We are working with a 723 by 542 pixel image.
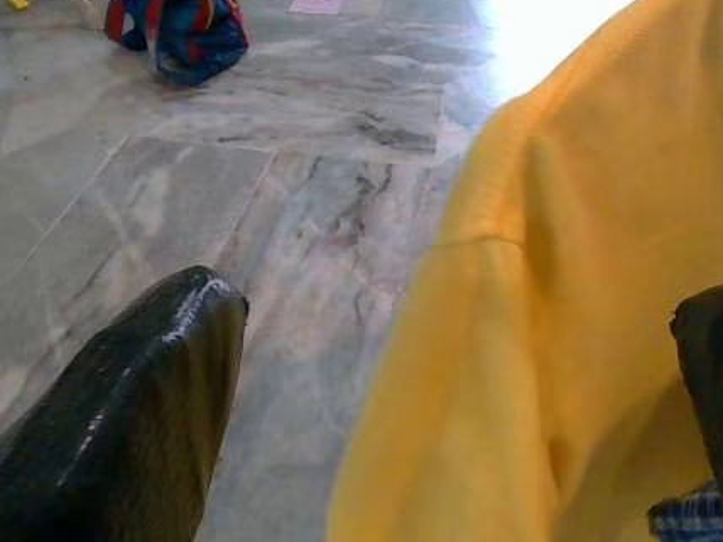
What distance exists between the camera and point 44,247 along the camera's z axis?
119.9cm

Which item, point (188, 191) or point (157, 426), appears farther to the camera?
point (188, 191)

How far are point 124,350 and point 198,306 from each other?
0.014 meters

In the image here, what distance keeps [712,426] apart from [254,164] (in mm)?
1317

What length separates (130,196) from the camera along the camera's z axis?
129.2 cm

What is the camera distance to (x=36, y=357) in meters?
1.038

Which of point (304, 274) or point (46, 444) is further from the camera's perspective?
point (304, 274)

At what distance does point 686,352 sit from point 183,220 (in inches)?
47.71

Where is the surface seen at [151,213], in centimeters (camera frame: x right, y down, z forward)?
(-37.6, -10.2, 125.9)

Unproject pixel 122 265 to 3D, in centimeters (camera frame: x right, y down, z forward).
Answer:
(-39.7, -0.7, 116.7)

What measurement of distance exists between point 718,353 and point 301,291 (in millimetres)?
1053

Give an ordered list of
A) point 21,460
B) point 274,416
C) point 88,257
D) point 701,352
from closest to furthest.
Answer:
point 21,460, point 701,352, point 274,416, point 88,257

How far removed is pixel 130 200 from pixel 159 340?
1280 mm

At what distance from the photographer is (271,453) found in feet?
3.045

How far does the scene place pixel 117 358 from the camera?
72 millimetres

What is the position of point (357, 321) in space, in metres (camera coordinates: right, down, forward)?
(-0.006, 0.081, 1.084)

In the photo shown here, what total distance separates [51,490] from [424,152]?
4.476ft

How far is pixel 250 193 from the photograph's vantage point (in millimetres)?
1298

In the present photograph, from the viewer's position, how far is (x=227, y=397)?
0.312 feet

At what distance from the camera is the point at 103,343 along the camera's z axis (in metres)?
0.075

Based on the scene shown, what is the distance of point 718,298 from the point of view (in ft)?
0.297

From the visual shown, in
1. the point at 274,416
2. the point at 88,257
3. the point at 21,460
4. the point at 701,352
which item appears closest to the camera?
the point at 21,460

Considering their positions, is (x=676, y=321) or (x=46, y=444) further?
(x=676, y=321)
